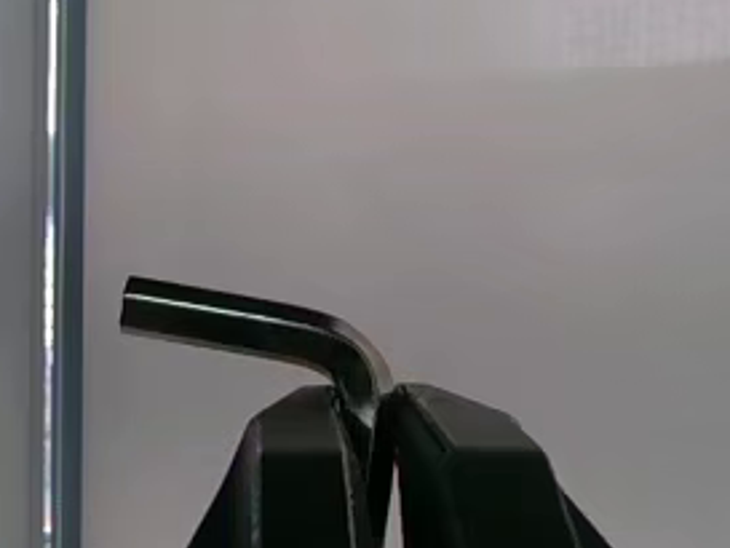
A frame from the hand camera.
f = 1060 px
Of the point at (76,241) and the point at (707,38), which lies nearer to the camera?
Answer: the point at (707,38)
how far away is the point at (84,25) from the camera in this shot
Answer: approx. 83.9 cm
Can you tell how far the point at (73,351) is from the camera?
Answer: approx. 84.2 cm
